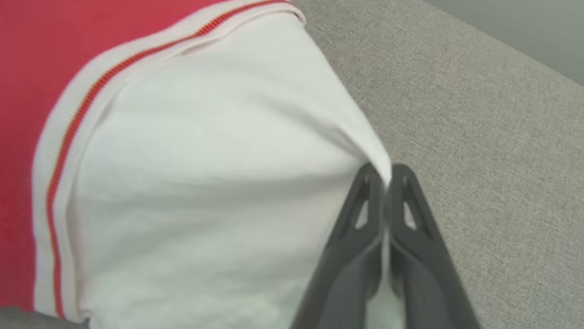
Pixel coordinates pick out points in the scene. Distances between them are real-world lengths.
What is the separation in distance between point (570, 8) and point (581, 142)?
21.6 centimetres

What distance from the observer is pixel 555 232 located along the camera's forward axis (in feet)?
0.829

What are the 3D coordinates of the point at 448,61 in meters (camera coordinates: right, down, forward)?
(0.124, -0.082, 0.310)

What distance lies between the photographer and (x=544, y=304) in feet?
0.765

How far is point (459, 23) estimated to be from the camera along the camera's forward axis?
0.344m

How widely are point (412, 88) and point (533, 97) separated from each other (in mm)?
110

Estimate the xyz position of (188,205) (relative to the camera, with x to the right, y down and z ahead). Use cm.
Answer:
(-3.0, 1.2, 13.0)

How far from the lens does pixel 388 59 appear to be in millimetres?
299

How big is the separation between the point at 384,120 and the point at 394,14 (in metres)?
0.112

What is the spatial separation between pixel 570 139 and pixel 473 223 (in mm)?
123

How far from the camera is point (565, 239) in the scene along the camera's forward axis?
0.251m

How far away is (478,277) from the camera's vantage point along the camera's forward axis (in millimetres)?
236

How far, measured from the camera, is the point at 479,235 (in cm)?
24.7

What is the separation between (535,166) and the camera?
0.897 ft

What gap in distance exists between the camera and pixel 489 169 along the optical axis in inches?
10.54

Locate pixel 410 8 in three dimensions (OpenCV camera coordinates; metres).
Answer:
(0.101, -0.134, 0.337)
